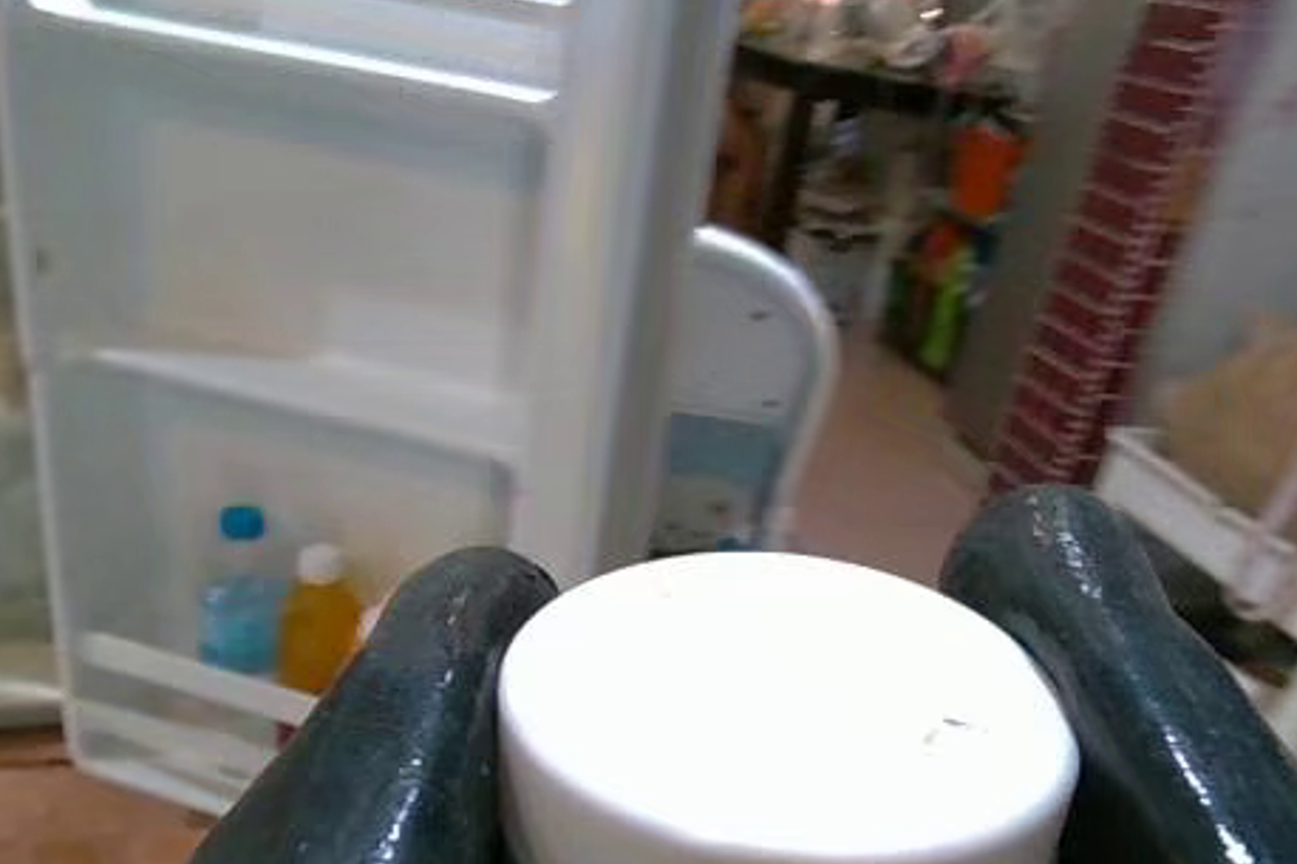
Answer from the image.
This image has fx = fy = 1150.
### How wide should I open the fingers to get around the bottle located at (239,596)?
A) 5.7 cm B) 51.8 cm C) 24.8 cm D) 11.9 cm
A

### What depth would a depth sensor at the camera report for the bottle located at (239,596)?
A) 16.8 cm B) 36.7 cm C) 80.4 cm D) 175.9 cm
C

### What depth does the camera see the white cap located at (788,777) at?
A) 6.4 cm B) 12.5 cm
A

